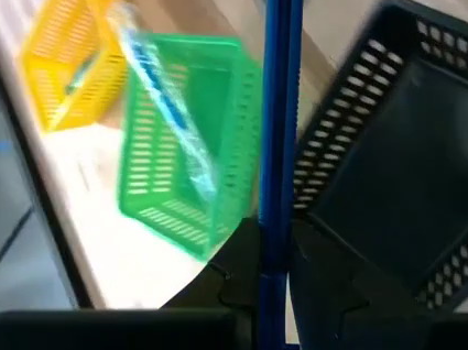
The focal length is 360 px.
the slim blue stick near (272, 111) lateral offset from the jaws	0.3 cm left.
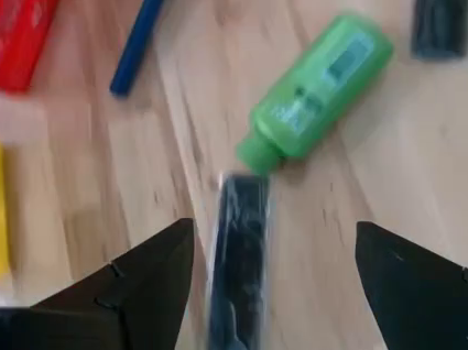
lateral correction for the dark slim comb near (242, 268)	Left.
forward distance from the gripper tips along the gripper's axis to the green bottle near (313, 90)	8.7 cm.
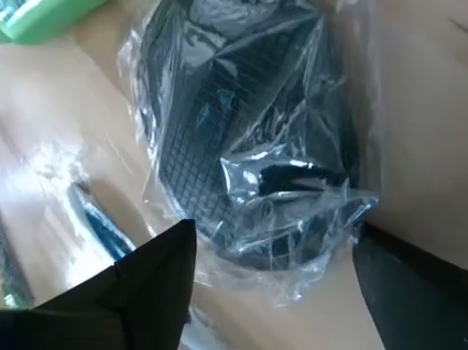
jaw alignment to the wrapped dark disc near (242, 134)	1.1 cm left, 3.2 cm up.
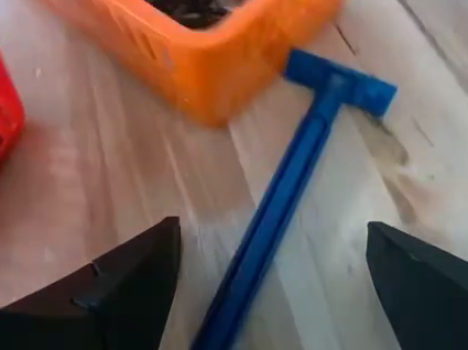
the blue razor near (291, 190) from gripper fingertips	1.7 cm.
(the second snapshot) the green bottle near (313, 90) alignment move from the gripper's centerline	2.4 cm right, 3.7 cm up.
